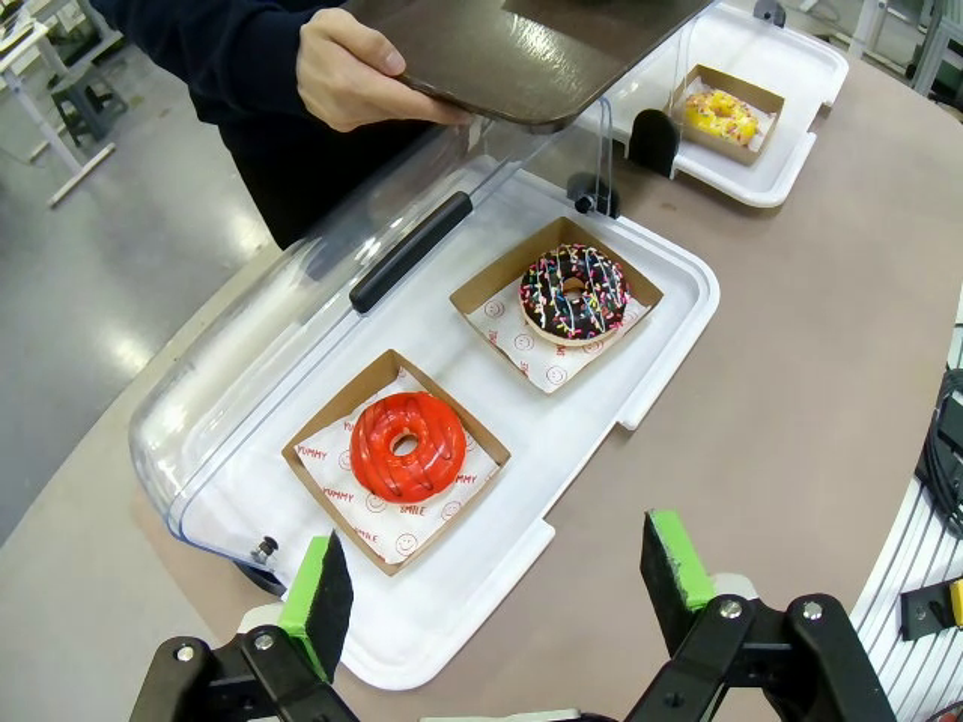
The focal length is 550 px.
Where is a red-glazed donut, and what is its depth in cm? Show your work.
Pixel: (413, 477)
Edge pixels: (351, 448), (465, 448)
Size in pixels = 465 − 351 = 114 px
Real size ≈ 9.0 cm
Depth = focal length × real size ÷ size in pixels = 550 × 9.0 ÷ 114 = 43.4 cm
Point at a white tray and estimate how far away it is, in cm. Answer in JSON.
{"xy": [413, 617], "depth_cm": 37.9}
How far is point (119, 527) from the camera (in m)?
1.29
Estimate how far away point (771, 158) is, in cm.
54.7
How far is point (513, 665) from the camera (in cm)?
36.6
